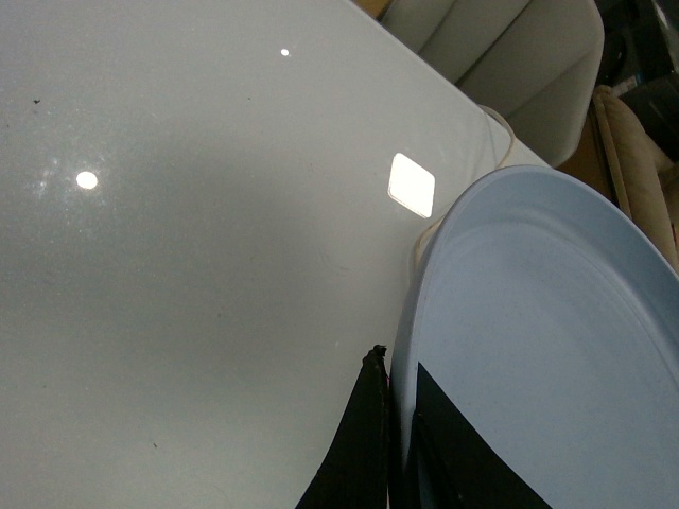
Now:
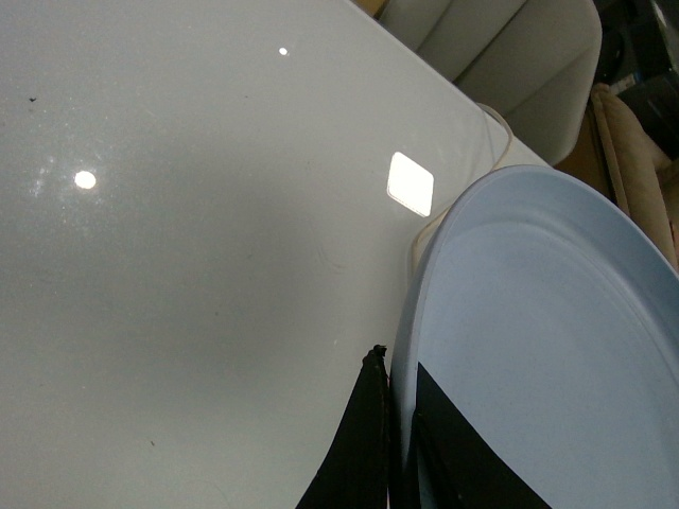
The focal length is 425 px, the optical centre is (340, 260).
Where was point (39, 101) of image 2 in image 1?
[43, 103]
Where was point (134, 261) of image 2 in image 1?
[137, 262]
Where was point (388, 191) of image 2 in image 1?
[390, 192]
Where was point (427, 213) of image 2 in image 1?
[428, 214]
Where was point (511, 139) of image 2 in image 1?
[513, 140]
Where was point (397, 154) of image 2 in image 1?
[398, 155]
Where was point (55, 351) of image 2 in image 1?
[58, 352]
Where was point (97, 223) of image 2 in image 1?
[100, 224]
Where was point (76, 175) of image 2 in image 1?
[80, 176]
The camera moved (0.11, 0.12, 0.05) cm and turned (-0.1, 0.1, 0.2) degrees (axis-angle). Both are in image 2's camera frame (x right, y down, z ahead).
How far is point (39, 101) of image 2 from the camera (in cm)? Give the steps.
Same point in image 1: (43, 103)
Lens distortion: small
Corrected for the turn = (43, 103) rotated by (0.1, -0.1, -0.2) degrees = (41, 103)
Shift in x = 41 - 39 = 2 px, too small to triangulate
Depth ≈ 30.1 cm
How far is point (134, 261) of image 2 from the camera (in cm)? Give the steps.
Same point in image 1: (137, 262)
Lens distortion: small
Corrected for the turn = (137, 262) rotated by (0.1, -0.1, -0.2) degrees = (136, 262)
Shift in x = 136 - 134 = 2 px, too small to triangulate
Depth ≈ 30.1 cm
